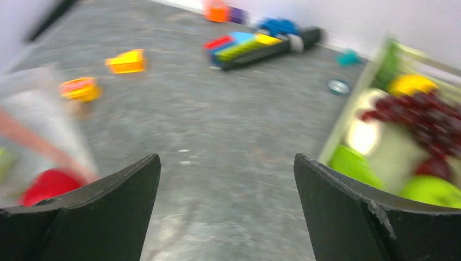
**lateral delta fingertips to the red apple-like fruit @ 434,167
a: 31 centimeters right
b: 31 centimeters left**
a

**Would the gripper have to move left or right to meet the green fruit @ 349,163?
a: right
b: left**
a

